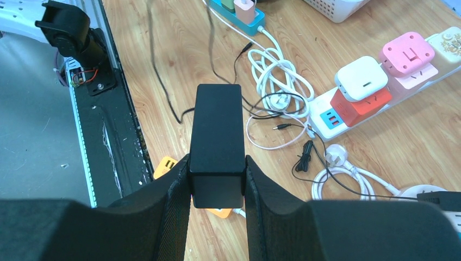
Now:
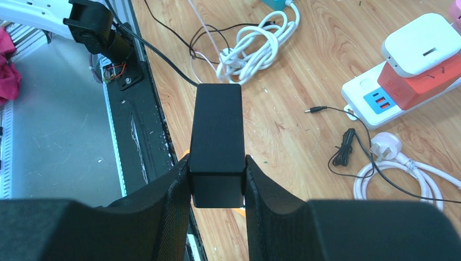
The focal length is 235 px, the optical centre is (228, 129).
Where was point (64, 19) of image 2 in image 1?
[36, 22]
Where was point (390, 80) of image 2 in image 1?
[340, 103]
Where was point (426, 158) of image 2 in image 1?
[364, 165]
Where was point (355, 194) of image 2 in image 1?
[313, 195]
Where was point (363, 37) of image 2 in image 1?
[319, 66]
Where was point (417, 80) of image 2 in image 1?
[359, 104]
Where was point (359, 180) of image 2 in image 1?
[316, 183]
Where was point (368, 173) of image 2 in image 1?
[322, 177]
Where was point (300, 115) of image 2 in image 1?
[268, 127]
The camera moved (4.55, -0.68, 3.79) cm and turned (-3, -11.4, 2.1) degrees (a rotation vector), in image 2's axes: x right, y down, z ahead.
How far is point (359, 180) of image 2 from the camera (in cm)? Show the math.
Match in image 1: (316, 183)
Lens distortion: small
With the camera's turn undone = (316, 183) rotated by (3, 11.4, -2.1) degrees = (375, 171)
Parallax in x = 375 - 359 = 16 px
Pixels from centre = 375 - 228 = 147 px
Depth = (focal length * move right - pixels from centre * move ahead) / parallax = (235 * 4.55 - 147 * 3.79) / 16 = (1069.25 - 557.13) / 16 = 512.12 / 16 = 32.0 cm
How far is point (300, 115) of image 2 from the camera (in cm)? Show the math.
Match in image 1: (268, 127)
Lens distortion: small
With the camera's turn undone = (268, 127) rotated by (3, 11.4, -2.1) degrees = (318, 112)
Parallax in x = 318 - 300 = 18 px
Pixels from centre = 318 - 228 = 90 px
Depth = (focal length * move right - pixels from centre * move ahead) / parallax = (235 * 4.55 - 90 * 3.79) / 18 = (1069.25 - 341.1) / 18 = 728.15 / 18 = 40.5 cm
